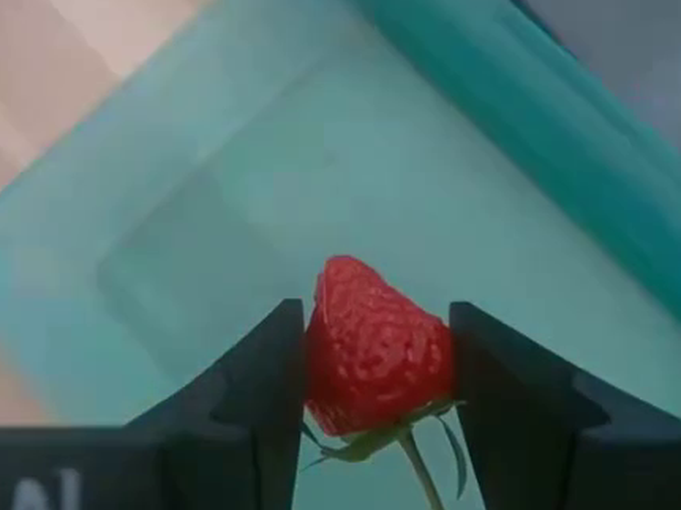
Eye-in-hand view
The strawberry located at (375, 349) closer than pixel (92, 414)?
Yes.
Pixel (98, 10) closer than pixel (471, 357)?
No.
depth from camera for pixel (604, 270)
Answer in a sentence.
Seen from the camera, pixel (604, 270) lies at a depth of 0.209 m.
